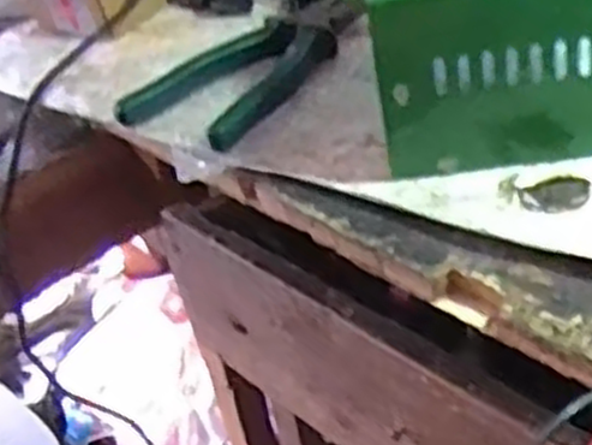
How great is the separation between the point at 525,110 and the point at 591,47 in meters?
0.067

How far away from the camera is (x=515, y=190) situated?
0.467 metres

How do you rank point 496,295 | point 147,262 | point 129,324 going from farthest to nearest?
point 147,262 → point 129,324 → point 496,295

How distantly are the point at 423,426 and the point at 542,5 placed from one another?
0.226 m

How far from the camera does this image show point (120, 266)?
1.460 m

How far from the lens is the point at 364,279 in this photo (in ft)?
1.985

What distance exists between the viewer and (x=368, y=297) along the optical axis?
60.2cm

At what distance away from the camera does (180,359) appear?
121.4cm

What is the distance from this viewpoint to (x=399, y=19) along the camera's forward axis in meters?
0.435

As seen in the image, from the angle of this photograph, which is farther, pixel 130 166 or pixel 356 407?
pixel 130 166

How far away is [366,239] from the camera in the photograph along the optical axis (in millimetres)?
464

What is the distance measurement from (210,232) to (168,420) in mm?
635

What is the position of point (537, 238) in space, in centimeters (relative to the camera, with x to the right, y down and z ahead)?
(11.3, 0.7, 43.1)

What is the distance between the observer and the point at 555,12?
440 mm

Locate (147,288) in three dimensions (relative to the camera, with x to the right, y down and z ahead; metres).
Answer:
(-0.204, 0.092, 1.342)

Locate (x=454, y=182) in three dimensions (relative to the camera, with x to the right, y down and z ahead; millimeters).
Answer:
(82, -21, 485)

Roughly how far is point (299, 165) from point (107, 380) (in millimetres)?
810

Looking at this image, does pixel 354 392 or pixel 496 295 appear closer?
pixel 496 295

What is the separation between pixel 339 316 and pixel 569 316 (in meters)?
0.167

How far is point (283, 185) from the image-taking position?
0.511 meters

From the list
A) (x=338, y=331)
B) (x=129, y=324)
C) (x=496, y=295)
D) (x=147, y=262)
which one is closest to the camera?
(x=496, y=295)

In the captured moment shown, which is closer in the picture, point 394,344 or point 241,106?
point 394,344

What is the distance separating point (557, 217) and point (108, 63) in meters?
0.354
